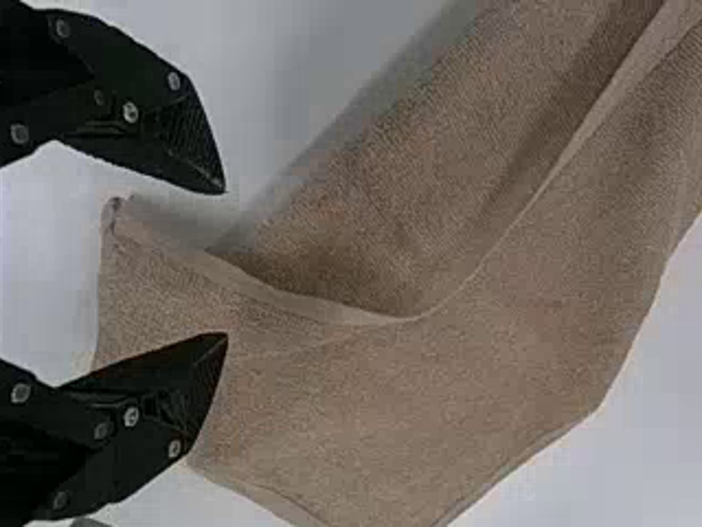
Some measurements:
- Roughly how far is the spot at pixel (20, 203) from the spot at pixel (584, 293) in the actual scene?
[A] 0.296 metres
[B] 0.140 metres
- [A] 0.296 metres
- What's the camera depth reading for the spot at pixel (23, 273)?
[A] 1.099 metres
[B] 0.243 metres
[C] 0.114 metres
[D] 0.517 metres
- [B] 0.243 metres
- The spot at pixel (409, 174) or the spot at pixel (681, 416), which one's closer?
[A] the spot at pixel (681, 416)
[B] the spot at pixel (409, 174)
- [B] the spot at pixel (409, 174)
